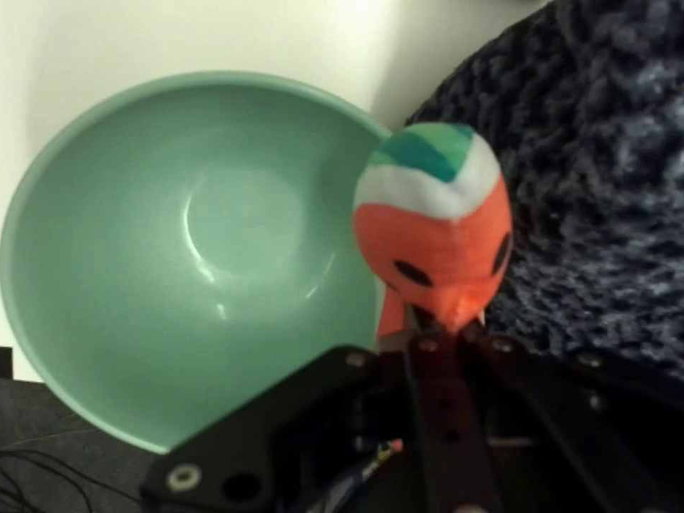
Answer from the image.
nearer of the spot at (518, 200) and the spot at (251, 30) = The spot at (518, 200).
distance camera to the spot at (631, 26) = 12.0 centimeters.
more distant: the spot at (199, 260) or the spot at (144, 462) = The spot at (144, 462).
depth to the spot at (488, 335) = 13.3 centimeters.
